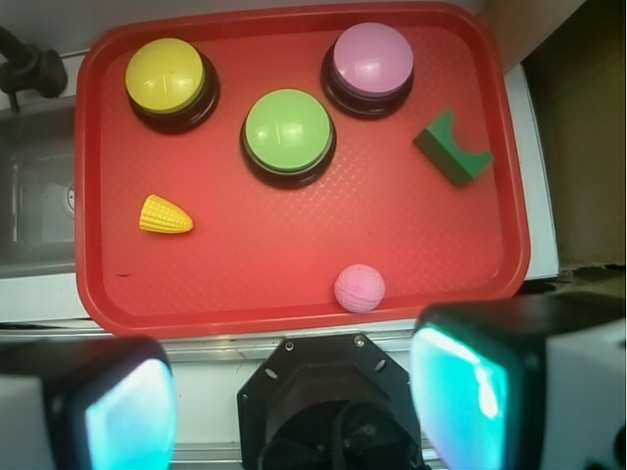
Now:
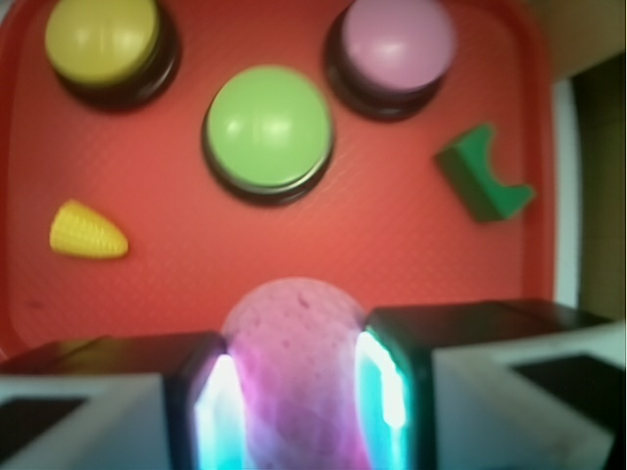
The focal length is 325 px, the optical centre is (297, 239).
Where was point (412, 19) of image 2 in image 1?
[382, 43]
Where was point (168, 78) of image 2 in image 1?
[213, 106]
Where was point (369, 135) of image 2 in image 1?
[362, 130]
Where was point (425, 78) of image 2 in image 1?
[397, 84]
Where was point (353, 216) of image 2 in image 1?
[356, 191]
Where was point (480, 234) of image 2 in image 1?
[459, 196]
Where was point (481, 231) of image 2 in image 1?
[460, 193]
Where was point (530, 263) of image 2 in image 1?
[505, 215]
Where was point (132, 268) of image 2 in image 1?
[196, 242]
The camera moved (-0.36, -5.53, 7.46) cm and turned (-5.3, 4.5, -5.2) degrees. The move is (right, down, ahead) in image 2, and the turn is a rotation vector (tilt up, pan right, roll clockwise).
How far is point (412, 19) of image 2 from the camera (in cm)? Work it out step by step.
Match in image 1: (382, 43)
Lens distortion: too large to triangulate
Depth ~ 21.0 cm
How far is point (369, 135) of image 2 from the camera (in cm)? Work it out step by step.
Match in image 1: (362, 130)
Lens distortion: small
Corrected for the turn = (362, 130) rotated by (5.3, -4.5, 5.2) degrees = (349, 103)
Parallax in y = 103 - 135 = -32 px
Pixels from centre = 103 - 239 = -136 px
Depth = (focal length * move down - pixels from centre * move ahead) / parallax = (325 * (-5.53) - (-136) * 7.46) / (-32) = (-1797.25 - (-1014.56)) / (-32) = -782.69 / (-32) = 24.5 cm
